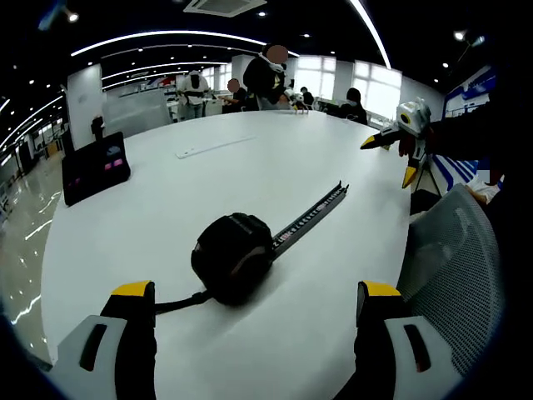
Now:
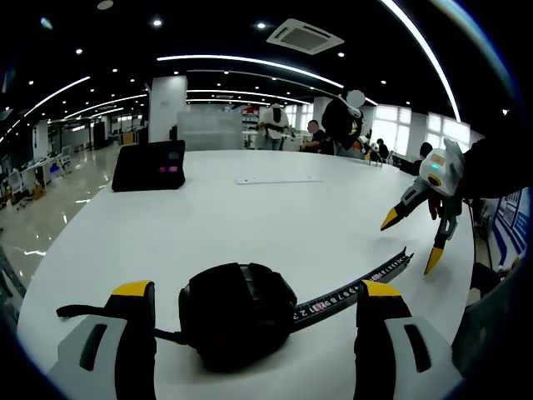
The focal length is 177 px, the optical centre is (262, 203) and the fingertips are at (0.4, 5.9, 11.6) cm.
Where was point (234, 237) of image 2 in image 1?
[197, 204]
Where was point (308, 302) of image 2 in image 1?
[276, 235]
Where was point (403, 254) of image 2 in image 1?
[340, 186]
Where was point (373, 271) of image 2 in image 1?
[318, 202]
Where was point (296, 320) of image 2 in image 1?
[273, 249]
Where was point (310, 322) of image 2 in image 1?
[282, 249]
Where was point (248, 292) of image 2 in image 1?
[243, 230]
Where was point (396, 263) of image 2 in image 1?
[335, 194]
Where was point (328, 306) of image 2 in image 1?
[291, 234]
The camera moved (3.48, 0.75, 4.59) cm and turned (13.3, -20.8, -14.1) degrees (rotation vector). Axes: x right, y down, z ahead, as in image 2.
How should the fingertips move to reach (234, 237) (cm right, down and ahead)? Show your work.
Match in image 1: (197, 204)
Lens distortion: too large to triangulate
Depth ≈ 27.6 cm
Right of the camera ≈ -4.4 cm
Down from the camera ≈ 5.5 cm
From the fingertips = (right, down, depth) - fingertips = (-4.4, 5.5, 27.6) - (0.4, 5.9, 11.6) = (-4.8, -0.4, 16.0) cm
Between the fingers? no
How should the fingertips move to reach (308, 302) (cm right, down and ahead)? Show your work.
Match in image 1: (276, 235)
Lens distortion: too large to triangulate
Depth ≈ 16.2 cm
Right of the camera ≈ 4.9 cm
Down from the camera ≈ 10.5 cm
From the fingertips = (right, down, depth) - fingertips = (4.9, 10.5, 16.2) - (0.4, 5.9, 11.6) = (4.5, 4.6, 4.6) cm
Between the fingers? no
